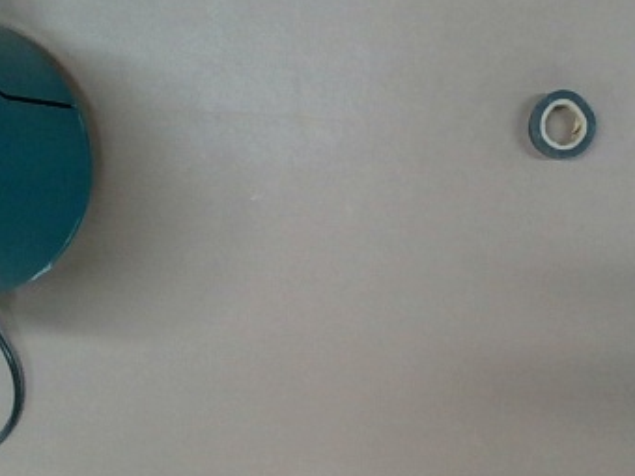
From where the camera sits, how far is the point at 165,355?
65.5cm

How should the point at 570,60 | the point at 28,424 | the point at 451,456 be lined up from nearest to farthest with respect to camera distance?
the point at 570,60 → the point at 451,456 → the point at 28,424

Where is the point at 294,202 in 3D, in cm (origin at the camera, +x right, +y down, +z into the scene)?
(-1.8, -3.0, 62.5)

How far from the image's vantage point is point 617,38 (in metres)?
0.57

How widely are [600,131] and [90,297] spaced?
461 mm

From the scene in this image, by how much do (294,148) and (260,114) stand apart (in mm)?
39

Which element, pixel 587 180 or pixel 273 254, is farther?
pixel 273 254

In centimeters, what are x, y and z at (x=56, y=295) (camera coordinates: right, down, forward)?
(-22.7, 5.2, 66.4)

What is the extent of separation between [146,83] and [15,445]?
0.35m

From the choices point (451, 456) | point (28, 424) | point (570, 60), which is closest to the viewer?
point (570, 60)

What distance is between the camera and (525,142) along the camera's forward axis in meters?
0.59

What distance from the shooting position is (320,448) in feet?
2.11

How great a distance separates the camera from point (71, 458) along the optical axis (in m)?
0.68

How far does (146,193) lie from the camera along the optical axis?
0.64m

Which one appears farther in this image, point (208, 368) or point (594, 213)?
point (208, 368)

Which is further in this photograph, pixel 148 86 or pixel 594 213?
pixel 148 86

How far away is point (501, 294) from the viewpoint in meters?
0.61

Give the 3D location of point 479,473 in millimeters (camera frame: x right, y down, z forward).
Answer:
(144, 210, 623)

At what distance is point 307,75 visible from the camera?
614mm

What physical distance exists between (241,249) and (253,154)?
0.268 feet

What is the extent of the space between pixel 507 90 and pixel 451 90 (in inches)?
1.82

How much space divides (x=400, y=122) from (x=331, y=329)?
7.34 inches

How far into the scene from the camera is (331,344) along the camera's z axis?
632mm
